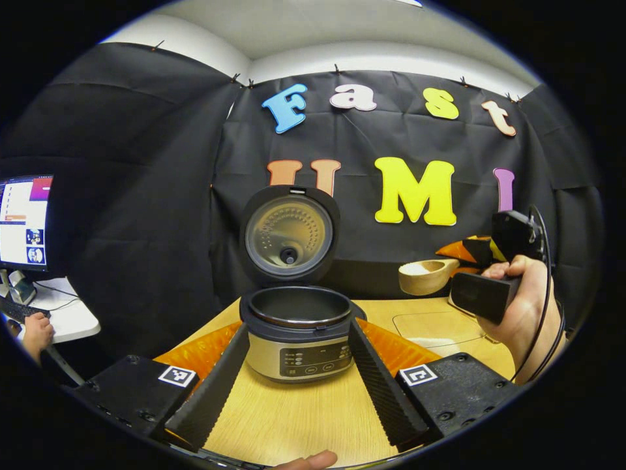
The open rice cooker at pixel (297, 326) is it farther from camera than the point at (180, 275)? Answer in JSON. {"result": false}
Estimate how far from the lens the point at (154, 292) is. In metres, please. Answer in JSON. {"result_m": 0.644}
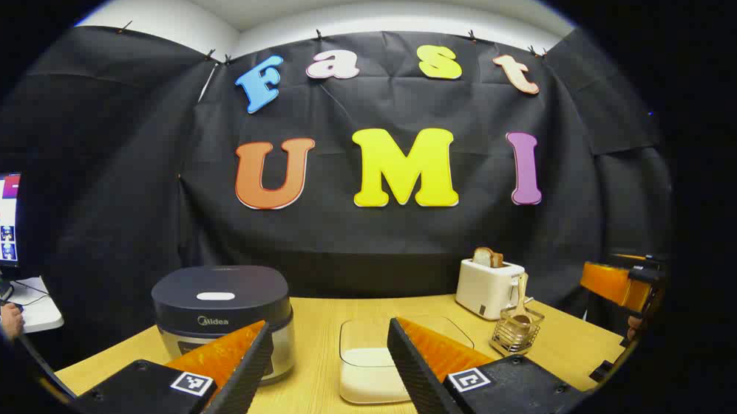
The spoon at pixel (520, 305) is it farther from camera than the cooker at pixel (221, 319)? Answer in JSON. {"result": true}
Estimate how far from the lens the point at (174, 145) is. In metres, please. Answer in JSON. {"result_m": 0.704}
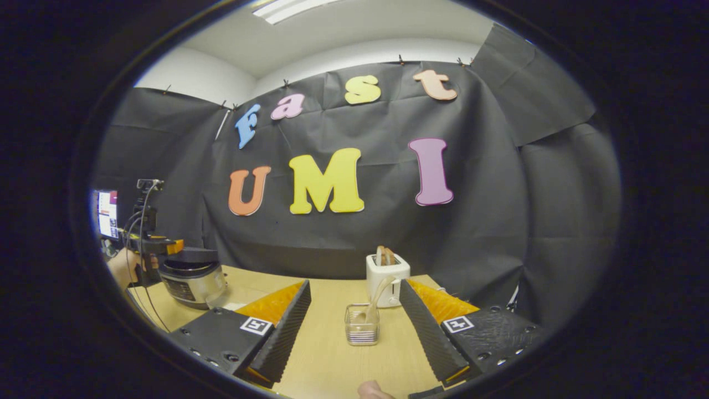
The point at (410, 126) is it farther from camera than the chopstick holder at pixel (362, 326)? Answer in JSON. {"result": true}
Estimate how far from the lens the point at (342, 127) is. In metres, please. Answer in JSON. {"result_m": 0.779}
